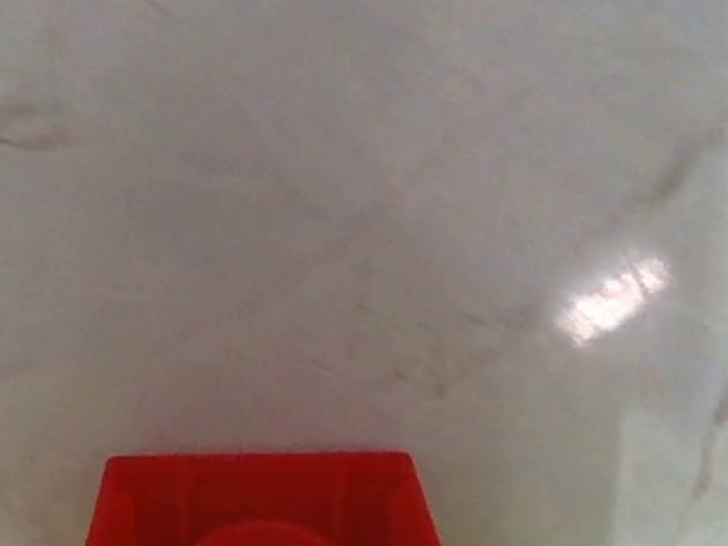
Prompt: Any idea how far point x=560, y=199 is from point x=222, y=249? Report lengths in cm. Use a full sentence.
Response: The 3D distance between point x=560, y=199 and point x=222, y=249 comes to 3.4 centimeters.

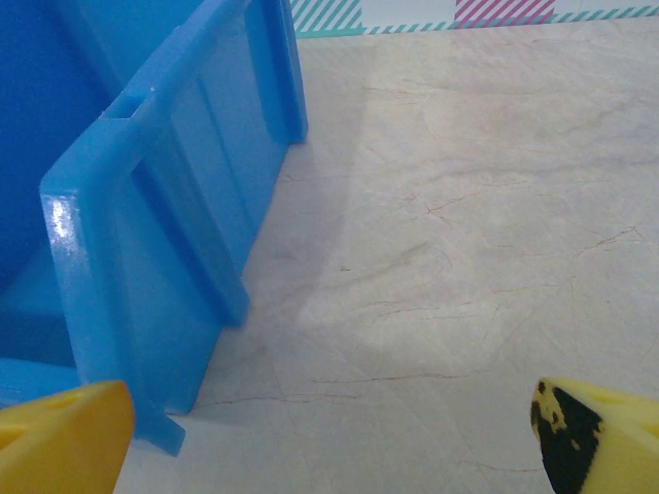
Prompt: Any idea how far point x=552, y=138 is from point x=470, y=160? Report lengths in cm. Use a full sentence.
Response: The 3D distance between point x=552, y=138 and point x=470, y=160 comes to 5.5 centimeters.

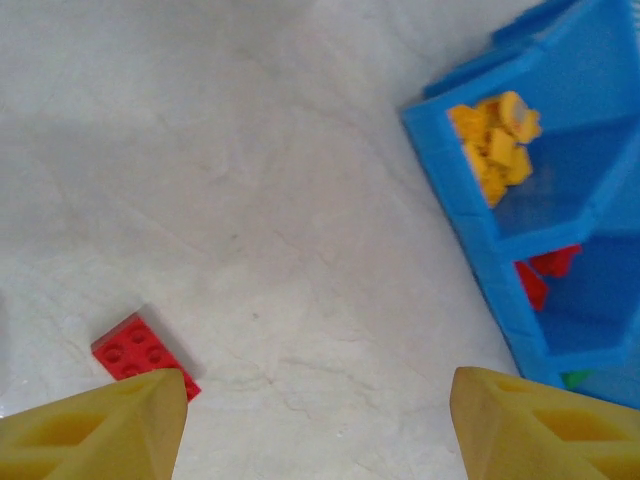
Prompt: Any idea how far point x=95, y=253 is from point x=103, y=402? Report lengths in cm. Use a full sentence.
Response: The 3D distance between point x=95, y=253 and point x=103, y=402 comes to 18.5 centimeters.

